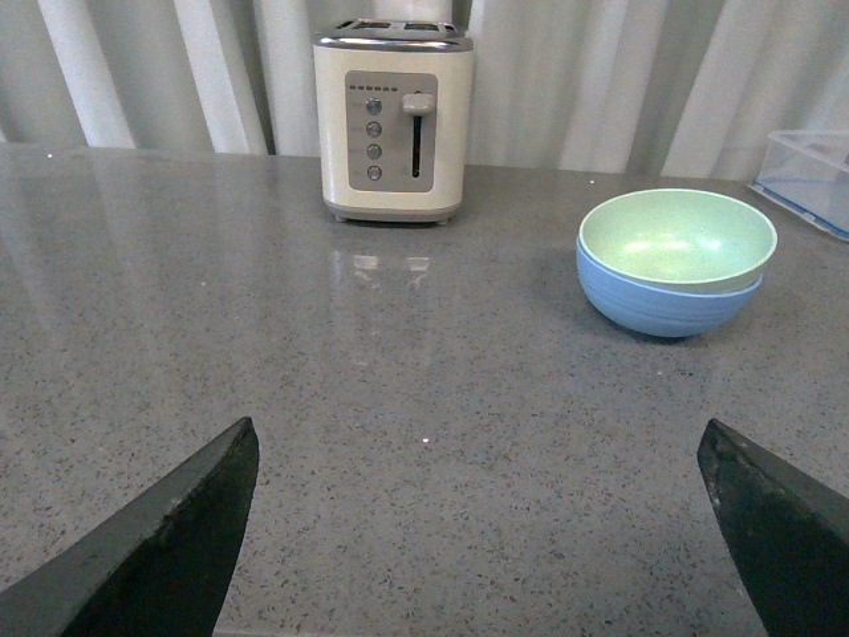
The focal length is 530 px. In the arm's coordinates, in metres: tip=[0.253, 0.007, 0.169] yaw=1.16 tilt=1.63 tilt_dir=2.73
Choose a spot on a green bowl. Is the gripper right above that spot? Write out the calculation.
Green bowl: at (677, 238)
Where the gripper would land: below the image
Offset right in the image: about 0.215 m
Offset up in the image: about 0.363 m
Image right, in the arm's axes = (cos(yaw), sin(yaw)) = (cos(1.16), sin(1.16)) = (0.399, 0.917)
Image up, in the arm's axes = (-sin(yaw), cos(yaw)) = (-0.917, 0.399)
Move = offset right * image right + offset up * image up = 0.215 * (0.399, 0.917) + 0.363 * (-0.917, 0.399) = (-0.247, 0.342) m
Goal = tip + move = (0.253, 0.007) + (-0.247, 0.342) = (0.006, 0.349) m
Distance to move = sqrt((-0.247)^2 + 0.342^2) = 0.422 m
Lined up (within 0.02 m)? 0.422 >= 0.02, so no
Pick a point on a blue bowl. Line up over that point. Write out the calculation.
Blue bowl: at (663, 303)
Where the gripper would land: below the image
Offset right in the image: about 0.160 m
Offset up in the image: about 0.252 m
Image right, in the arm's axes = (cos(yaw), sin(yaw)) = (cos(1.16), sin(1.16)) = (0.399, 0.917)
Image up, in the arm's axes = (-sin(yaw), cos(yaw)) = (-0.917, 0.399)
Move = offset right * image right + offset up * image up = 0.160 * (0.399, 0.917) + 0.252 * (-0.917, 0.399) = (-0.167, 0.247) m
Goal = tip + move = (0.253, 0.007) + (-0.167, 0.247) = (0.086, 0.254) m
Distance to move = sqrt((-0.167)^2 + 0.247^2) = 0.298 m
Lined up before moving (within 0.02 m)? 0.298 >= 0.02, so no
